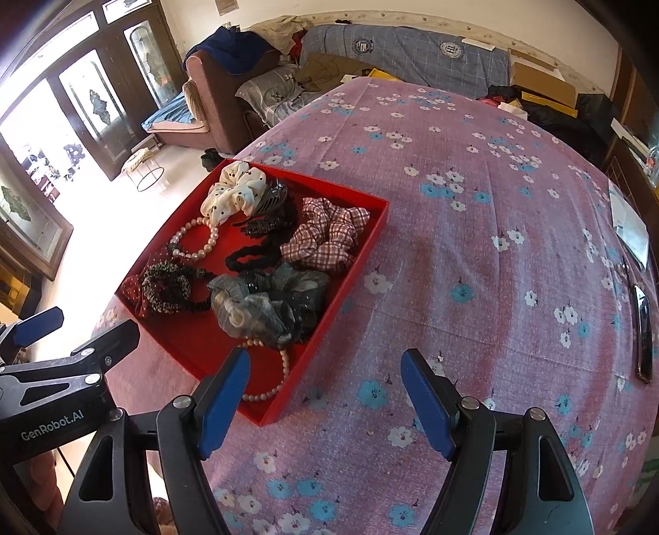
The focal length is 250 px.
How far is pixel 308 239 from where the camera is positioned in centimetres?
23.4

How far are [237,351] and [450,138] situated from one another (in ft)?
1.485

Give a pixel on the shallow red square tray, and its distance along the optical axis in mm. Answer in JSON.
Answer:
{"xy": [355, 270], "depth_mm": 220}

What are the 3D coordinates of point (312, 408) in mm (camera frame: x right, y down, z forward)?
(-11, 103, 191)

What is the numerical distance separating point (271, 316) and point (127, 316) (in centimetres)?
23.1

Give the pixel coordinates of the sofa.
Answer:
(412, 54)

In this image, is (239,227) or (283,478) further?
(239,227)

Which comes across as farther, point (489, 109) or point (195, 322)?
point (489, 109)

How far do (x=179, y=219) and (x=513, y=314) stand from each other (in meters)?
0.400

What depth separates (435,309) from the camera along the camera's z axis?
219 mm

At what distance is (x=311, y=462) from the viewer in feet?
0.552

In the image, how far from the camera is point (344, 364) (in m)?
0.206

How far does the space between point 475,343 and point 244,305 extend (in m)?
0.200

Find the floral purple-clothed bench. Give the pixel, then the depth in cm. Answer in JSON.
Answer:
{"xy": [474, 255], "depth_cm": 24.2}

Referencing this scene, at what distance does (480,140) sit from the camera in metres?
0.345

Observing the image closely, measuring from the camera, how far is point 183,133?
5.752 feet

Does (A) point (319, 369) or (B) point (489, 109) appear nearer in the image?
(A) point (319, 369)

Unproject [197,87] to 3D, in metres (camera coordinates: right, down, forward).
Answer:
(-0.862, -1.325, 1.152)

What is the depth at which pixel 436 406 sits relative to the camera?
7.4 cm

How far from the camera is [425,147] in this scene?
33.7 cm
